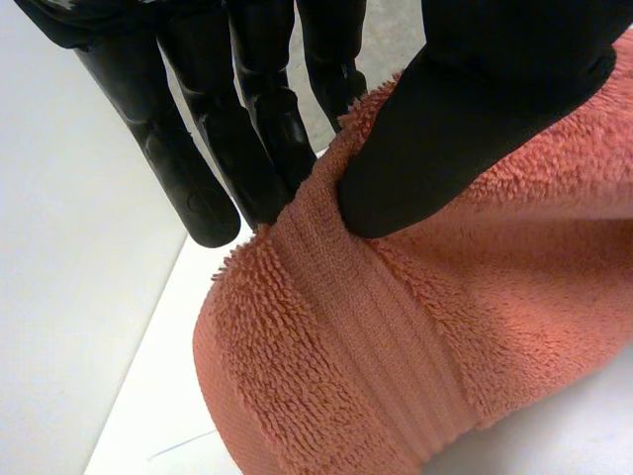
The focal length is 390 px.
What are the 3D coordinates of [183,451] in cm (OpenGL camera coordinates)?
(-9.8, -15.4, -28.1)

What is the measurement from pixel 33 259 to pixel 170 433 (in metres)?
0.21

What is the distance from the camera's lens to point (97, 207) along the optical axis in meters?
0.49

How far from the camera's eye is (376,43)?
0.66m

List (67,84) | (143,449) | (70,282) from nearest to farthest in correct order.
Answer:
(143,449) < (70,282) < (67,84)

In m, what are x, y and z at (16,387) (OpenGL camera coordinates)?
(-0.233, -0.114, -0.298)

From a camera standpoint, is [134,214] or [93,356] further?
[134,214]

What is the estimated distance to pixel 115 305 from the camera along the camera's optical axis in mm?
440

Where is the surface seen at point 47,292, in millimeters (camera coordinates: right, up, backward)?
(-254, -49, -362)

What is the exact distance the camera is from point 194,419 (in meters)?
0.30

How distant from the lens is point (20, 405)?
29.5cm

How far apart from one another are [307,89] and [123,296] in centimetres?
45.6

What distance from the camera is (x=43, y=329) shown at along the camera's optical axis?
13.40 inches

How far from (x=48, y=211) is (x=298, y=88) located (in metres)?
0.44

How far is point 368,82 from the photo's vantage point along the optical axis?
69.1 centimetres

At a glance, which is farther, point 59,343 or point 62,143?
point 62,143

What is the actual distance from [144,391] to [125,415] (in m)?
0.03

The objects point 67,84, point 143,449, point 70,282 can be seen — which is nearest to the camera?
point 143,449

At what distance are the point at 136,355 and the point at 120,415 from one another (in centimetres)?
8.1

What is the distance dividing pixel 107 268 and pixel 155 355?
0.415ft

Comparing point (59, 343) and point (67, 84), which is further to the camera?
point (67, 84)

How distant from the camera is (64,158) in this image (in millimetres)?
468

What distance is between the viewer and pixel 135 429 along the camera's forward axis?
32.7 centimetres
